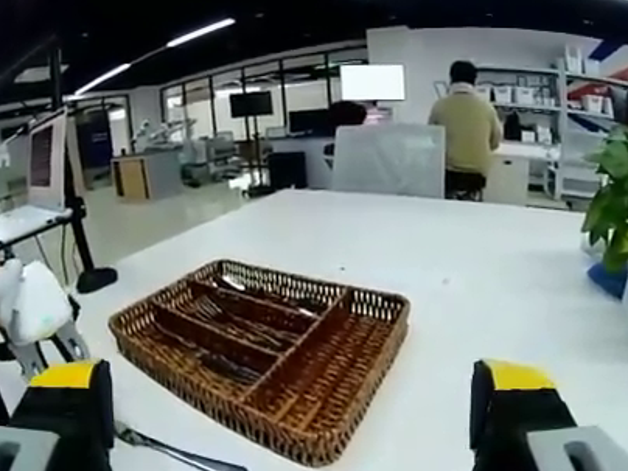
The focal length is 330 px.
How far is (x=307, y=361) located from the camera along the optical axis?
1.251ft

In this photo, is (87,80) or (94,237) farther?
(87,80)

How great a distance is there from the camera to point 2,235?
477 mm

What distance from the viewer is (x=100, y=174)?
5.38 metres

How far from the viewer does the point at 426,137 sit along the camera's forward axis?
1.13 metres

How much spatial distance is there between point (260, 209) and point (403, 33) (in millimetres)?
5169

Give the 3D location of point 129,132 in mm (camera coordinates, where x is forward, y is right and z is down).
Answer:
(5499, -3573, -2010)

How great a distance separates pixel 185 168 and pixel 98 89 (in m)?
2.50

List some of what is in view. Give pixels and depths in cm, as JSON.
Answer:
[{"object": "tray", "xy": [322, 415], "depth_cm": 30.7}, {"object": "knife", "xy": [182, 456], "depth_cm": 25.5}]

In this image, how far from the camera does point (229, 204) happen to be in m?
4.45

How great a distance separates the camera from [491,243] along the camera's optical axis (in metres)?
0.70

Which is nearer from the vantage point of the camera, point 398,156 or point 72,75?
point 398,156

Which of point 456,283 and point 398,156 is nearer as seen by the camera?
point 456,283

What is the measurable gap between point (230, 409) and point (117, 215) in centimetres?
490.7

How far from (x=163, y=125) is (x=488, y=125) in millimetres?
5537

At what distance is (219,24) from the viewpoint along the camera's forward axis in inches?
157.72

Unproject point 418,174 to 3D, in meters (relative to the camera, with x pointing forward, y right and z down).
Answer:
(1.155, 0.388, -0.219)

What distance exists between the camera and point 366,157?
124.6cm
